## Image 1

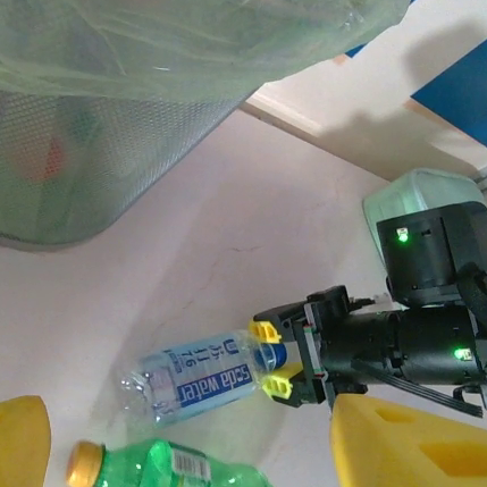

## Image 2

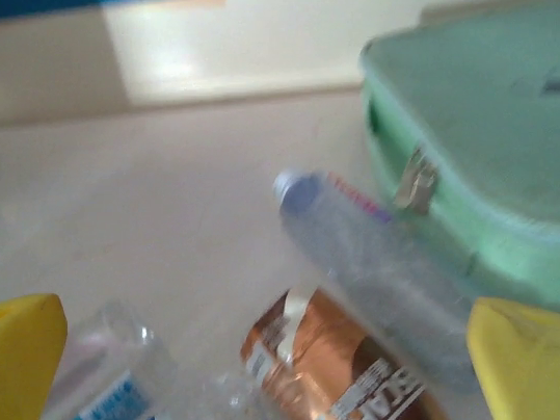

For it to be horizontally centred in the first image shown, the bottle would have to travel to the right.
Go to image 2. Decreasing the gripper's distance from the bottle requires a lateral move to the right.
